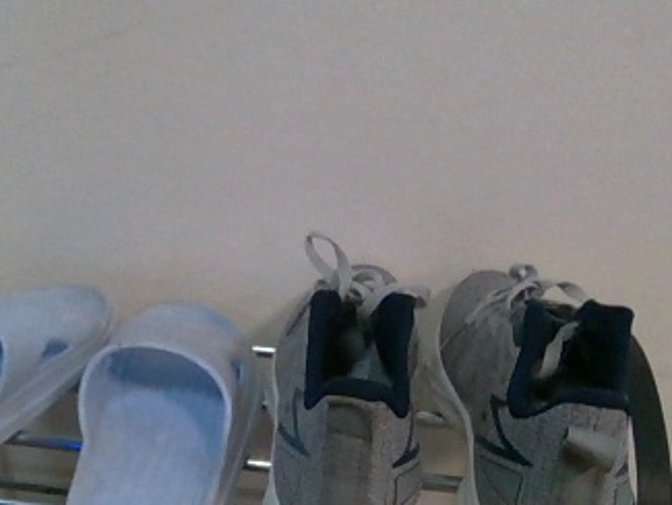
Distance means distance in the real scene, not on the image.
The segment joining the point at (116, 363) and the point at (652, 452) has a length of 31.3 centimeters.
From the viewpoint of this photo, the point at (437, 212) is 52.6 centimeters away.
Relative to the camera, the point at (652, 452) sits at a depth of 38.6 centimeters.
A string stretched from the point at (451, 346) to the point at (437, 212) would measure 9.7 centimeters.
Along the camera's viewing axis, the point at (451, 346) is 46.8 centimeters out.
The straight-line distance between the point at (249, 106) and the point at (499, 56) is 15.0 centimeters.
